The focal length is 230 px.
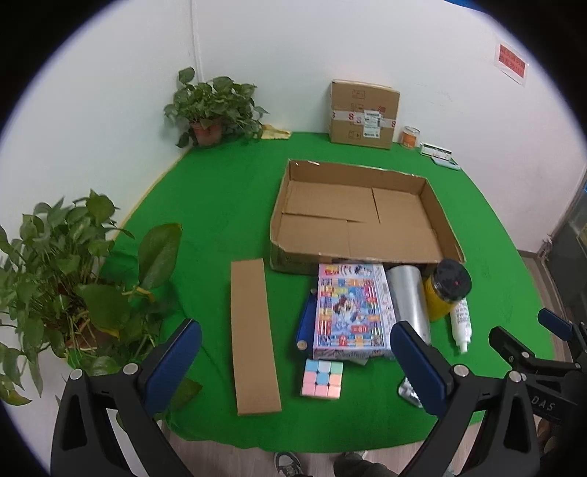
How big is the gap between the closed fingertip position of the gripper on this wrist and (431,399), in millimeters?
91

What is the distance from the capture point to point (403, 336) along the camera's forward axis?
8.7 cm

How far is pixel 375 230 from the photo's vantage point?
19.87 inches

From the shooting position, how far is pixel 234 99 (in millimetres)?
754

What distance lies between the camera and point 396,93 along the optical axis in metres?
0.64

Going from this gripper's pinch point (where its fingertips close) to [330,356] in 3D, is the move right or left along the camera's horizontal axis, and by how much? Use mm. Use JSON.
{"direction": "right", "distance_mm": 50}

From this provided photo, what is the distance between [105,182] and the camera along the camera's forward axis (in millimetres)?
504

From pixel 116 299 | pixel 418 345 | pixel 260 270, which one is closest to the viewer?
pixel 418 345

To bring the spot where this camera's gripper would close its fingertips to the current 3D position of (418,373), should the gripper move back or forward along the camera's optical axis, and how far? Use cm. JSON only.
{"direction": "back", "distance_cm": 6.0}

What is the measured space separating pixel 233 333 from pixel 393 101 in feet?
3.05

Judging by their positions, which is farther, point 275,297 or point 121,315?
point 275,297

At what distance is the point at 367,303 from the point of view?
32.4 centimetres

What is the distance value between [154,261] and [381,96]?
0.91 m

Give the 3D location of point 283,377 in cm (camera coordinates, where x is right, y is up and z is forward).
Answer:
(-1.6, -20.1, 32.2)

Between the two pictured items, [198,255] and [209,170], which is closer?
[198,255]

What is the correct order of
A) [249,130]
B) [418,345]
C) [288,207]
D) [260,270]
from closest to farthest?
[418,345] → [260,270] → [288,207] → [249,130]

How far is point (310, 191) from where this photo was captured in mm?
611

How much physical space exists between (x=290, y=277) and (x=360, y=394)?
10.11 inches

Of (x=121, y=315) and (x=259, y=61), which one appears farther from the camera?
(x=259, y=61)

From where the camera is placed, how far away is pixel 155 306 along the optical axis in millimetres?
368

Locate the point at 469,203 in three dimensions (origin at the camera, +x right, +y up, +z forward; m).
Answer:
(0.630, 0.177, 0.612)

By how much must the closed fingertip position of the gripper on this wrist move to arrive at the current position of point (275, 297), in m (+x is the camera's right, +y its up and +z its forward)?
(-0.034, -0.049, 0.288)

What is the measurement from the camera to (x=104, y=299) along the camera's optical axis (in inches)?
8.24

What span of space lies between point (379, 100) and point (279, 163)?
480 millimetres

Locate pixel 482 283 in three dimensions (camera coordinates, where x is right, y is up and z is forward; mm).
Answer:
(458, -74, 403)

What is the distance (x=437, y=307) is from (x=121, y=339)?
19.87 inches

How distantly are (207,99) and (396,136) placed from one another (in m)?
0.85
